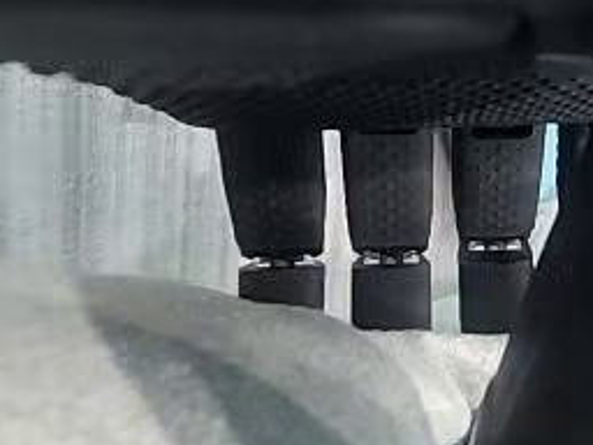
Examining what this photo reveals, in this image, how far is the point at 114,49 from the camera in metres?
0.073

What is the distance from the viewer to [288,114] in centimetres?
9.5

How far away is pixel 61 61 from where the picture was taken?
7.7cm

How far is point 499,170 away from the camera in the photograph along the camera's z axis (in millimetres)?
134

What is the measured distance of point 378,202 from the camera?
0.459 ft

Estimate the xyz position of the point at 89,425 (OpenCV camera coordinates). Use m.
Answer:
(-0.022, 0.022, 0.086)

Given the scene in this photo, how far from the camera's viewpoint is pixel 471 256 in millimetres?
148

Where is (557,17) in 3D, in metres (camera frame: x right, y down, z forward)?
(0.023, -0.018, 0.059)

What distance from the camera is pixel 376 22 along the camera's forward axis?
63 mm

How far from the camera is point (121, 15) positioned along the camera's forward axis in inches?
2.66

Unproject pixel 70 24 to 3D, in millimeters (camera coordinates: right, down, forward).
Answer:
(-20, -18, 70)

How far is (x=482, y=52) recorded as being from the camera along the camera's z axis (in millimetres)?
64
